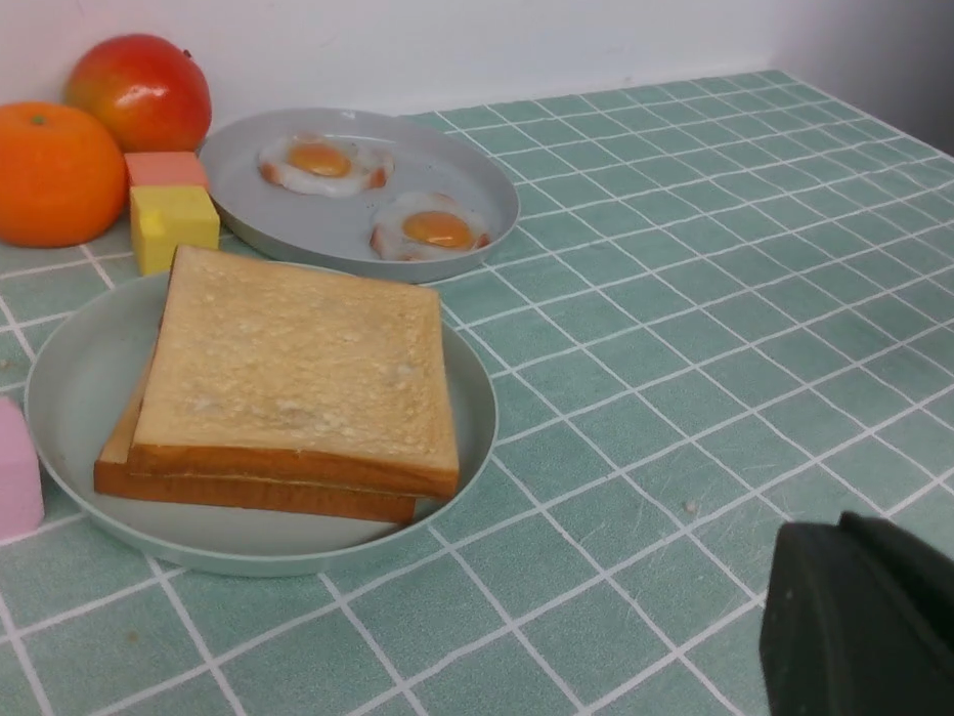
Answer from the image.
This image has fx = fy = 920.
How much jaw opening does the top slice located at 295,394 require in inches? Tell me briefly. Answer: It's about 4.5 inches across.
How far off is the top slice located at 295,394 from whoever took this picture in inches? Tell me briefly. Answer: It's about 13.8 inches away.
